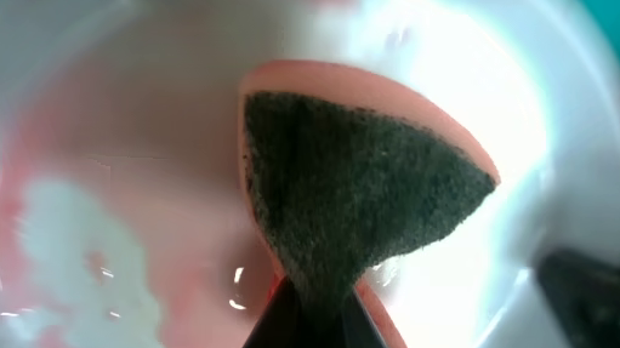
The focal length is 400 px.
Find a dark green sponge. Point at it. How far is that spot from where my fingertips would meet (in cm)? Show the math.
Where the fingertips would meet: at (309, 295), depth ~ 9.5 cm
Dark green sponge: at (365, 189), depth ~ 7.4 cm
Forward = object depth - fingertip depth = 7.4 - 9.5 = -2.1 cm
Right of the fingertips ~ 1.1 cm
Down from the fingertips ~ -2.7 cm
Straight-line distance = sqrt(forward**2 + right**2 + down**2) = sqrt((-2.1)**2 + 1.1**2 + (-2.7)**2) = 3.6 cm
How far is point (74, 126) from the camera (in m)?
0.10
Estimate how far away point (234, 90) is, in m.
0.10
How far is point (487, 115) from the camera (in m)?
0.11
